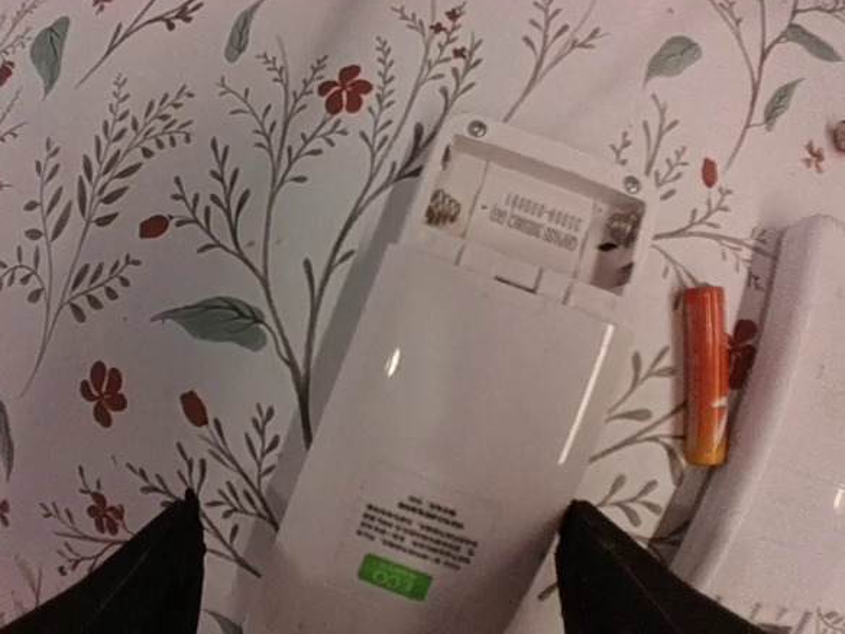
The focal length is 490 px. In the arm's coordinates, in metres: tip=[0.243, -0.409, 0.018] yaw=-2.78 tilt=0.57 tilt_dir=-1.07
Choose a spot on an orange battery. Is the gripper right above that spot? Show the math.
Orange battery: at (705, 374)
Where the gripper would land: (380, 529)
Offset right in the image ≈ 0.075 m
Offset up in the image ≈ 0.029 m
Image right, in the arm's axes = (cos(yaw), sin(yaw)) = (cos(-2.78), sin(-2.78)) = (-0.935, -0.354)
Image up, in the arm's axes = (-sin(yaw), cos(yaw)) = (0.354, -0.935)
Move = offset right * image right + offset up * image up = 0.075 * (-0.935, -0.354) + 0.029 * (0.354, -0.935) = (-0.060, -0.054) m
New position = tip + move = (0.243, -0.409) + (-0.060, -0.054) = (0.183, -0.463) m
Length of the move = sqrt((-0.060)^2 + (-0.054)^2) = 0.081 m
Lined up (within 0.02 m)? 0.081 >= 0.02, so no
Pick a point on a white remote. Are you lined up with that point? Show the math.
White remote: at (456, 417)
Where the gripper would land: (380, 529)
Offset right in the image ≈ 0.015 m
Offset up in the image ≈ 0.024 m
Image right, in the arm's axes = (cos(yaw), sin(yaw)) = (cos(-2.78), sin(-2.78)) = (-0.935, -0.354)
Image up, in the arm's axes = (-sin(yaw), cos(yaw)) = (0.354, -0.935)
Move = offset right * image right + offset up * image up = 0.015 * (-0.935, -0.354) + 0.024 * (0.354, -0.935) = (-0.006, -0.028) m
New position = tip + move = (0.243, -0.409) + (-0.006, -0.028) = (0.237, -0.437) m
Length of the move = sqrt((-0.006)^2 + (-0.028)^2) = 0.029 m
Lined up (within 0.02 m)? 0.029 >= 0.02, so no
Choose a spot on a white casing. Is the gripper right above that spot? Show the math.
White casing: at (787, 489)
Where the gripper would land: (380, 529)
Offset right in the image ≈ 0.097 m
Offset up in the image ≈ 0.000 m
Image right, in the arm's axes = (cos(yaw), sin(yaw)) = (cos(-2.78), sin(-2.78)) = (-0.935, -0.354)
Image up, in the arm's axes = (-sin(yaw), cos(yaw)) = (0.354, -0.935)
Move = offset right * image right + offset up * image up = 0.097 * (-0.935, -0.354) + 0.000 * (0.354, -0.935) = (-0.091, -0.034) m
New position = tip + move = (0.243, -0.409) + (-0.091, -0.034) = (0.152, -0.443) m
Length of the move = sqrt((-0.091)^2 + (-0.034)^2) = 0.097 m
Lined up (within 0.02 m)? 0.097 >= 0.02, so no
